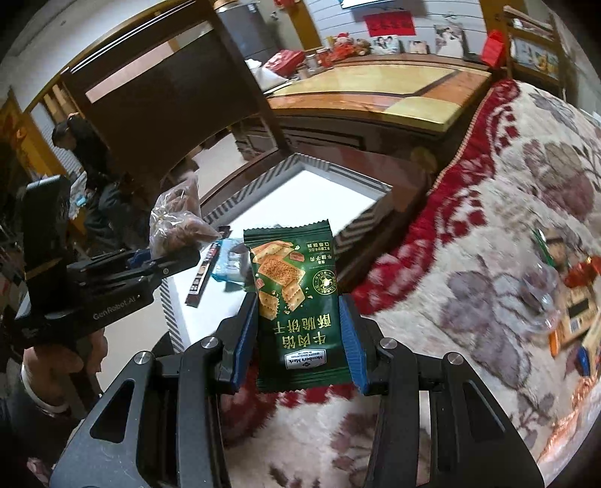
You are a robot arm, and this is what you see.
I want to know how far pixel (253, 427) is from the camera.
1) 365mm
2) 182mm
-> 2)
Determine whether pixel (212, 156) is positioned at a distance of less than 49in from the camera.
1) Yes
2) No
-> 2)
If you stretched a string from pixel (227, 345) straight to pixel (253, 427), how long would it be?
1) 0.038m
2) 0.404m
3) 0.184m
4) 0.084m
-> 3)
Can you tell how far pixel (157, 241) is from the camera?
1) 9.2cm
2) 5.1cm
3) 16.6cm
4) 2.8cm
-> 3)
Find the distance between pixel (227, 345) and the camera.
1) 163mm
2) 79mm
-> 2)
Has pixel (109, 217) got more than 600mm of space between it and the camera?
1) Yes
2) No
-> 1)
